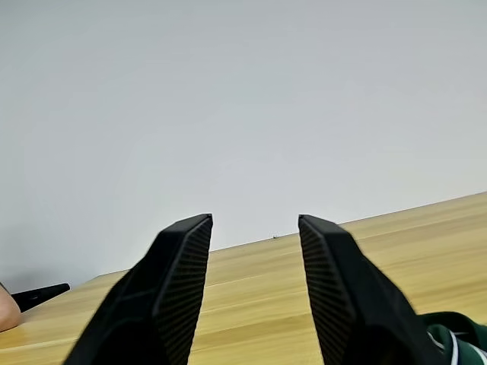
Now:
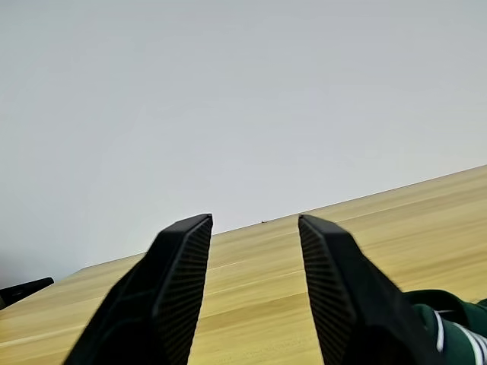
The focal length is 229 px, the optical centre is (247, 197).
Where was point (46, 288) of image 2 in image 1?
[64, 294]
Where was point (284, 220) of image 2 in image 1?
[296, 236]
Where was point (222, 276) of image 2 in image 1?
[237, 290]
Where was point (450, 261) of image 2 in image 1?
[466, 286]
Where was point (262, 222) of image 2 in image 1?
[274, 237]
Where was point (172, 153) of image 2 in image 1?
[190, 168]
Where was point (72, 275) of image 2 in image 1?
[88, 282]
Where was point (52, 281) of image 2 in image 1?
[68, 287]
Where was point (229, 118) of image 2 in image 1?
[246, 136]
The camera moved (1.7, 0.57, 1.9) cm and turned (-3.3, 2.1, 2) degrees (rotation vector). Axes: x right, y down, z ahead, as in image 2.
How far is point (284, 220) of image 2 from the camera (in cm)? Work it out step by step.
Match in image 1: (296, 236)
Lens distortion: small
Corrected for the turn = (296, 236) rotated by (3.3, -2.1, -2) degrees = (288, 221)
Parallax in x = 288 − 284 = 4 px, too small to triangulate
Depth by eye ≈ 71.1 cm
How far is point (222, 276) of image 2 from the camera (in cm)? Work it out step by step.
Match in image 1: (237, 290)
Lens distortion: small
Corrected for the turn = (237, 290) rotated by (3.3, -2.1, -2) degrees = (232, 276)
Parallax in x = 232 − 222 = 10 px
Pixels from centre = 232 − 247 = -15 px
Depth = (focal length × move right − pixels from centre × move ahead) / parallax = (229 × 1.7 − (-15) × 1.9) / 10 = (389.3 − (-28.5)) / 10 = 417.8 / 10 = 41.8 cm
